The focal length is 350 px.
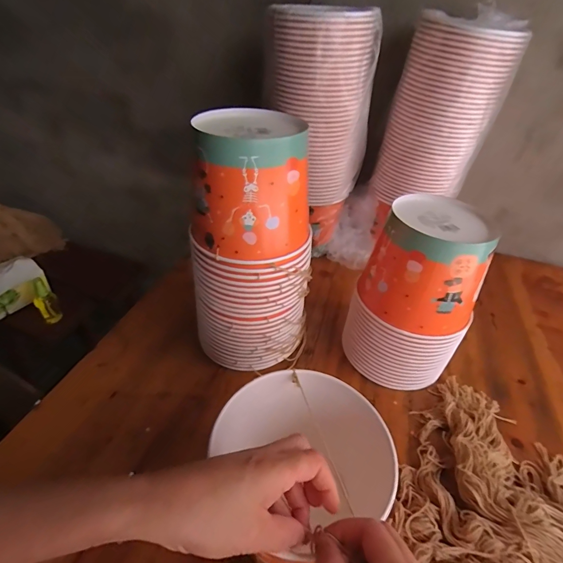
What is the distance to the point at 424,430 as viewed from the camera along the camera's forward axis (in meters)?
0.47

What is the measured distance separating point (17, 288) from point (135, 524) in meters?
0.80

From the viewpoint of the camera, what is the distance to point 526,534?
0.35 meters

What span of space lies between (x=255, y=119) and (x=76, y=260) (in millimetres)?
960

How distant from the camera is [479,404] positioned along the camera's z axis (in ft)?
1.64

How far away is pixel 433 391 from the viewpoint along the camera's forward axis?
52.3 cm

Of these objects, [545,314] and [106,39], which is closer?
[545,314]

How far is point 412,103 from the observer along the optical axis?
599 mm

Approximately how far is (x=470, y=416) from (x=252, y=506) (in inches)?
14.48

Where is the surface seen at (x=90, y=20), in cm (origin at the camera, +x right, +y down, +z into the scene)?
(-47.8, -65.3, 88.1)

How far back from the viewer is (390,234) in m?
0.44

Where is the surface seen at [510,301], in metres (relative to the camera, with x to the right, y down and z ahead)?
(0.453, 0.039, 0.696)

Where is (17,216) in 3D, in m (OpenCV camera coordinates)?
(-0.714, -0.174, 0.954)

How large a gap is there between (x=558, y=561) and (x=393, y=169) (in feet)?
1.94

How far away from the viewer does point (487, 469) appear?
406 mm

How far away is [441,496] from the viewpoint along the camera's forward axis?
1.284ft

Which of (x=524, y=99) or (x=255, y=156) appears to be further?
(x=524, y=99)

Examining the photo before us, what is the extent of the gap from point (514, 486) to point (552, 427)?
14.0 centimetres

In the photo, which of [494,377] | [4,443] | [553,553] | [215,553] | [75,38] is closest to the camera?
[215,553]

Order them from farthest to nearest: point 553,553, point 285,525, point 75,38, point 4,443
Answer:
point 75,38 → point 4,443 → point 553,553 → point 285,525

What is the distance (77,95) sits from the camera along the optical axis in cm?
98.3

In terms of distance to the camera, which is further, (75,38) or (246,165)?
(75,38)

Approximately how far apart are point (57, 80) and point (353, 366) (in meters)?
1.07
